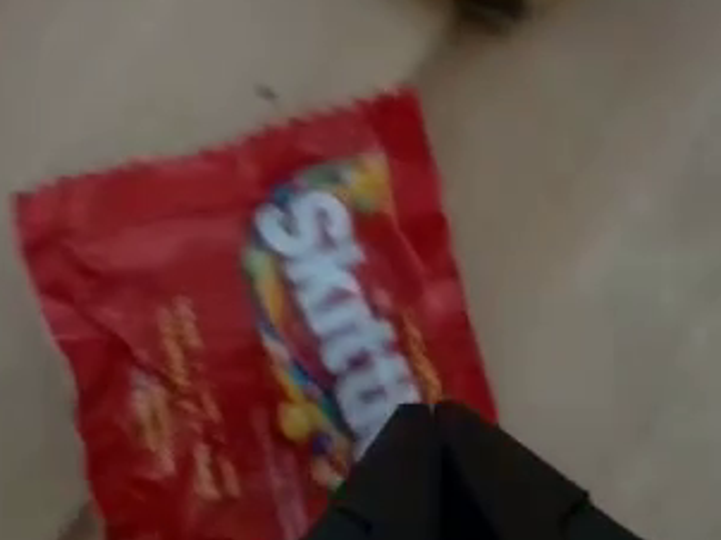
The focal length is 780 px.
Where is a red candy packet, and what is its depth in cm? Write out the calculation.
Location: (242, 266)
Edge pixels: (76, 410), (464, 307)
Apparent span = √((464 - 76)² + (410 - 307)²) = 401 px
Actual span ≈ 6.5 cm
Distance from the camera = focal length · actual span / apparent span = 780 · 6.5 / 401 = 12.6 cm
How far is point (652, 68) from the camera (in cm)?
14.7
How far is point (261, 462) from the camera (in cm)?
12.2
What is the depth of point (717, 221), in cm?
14.6
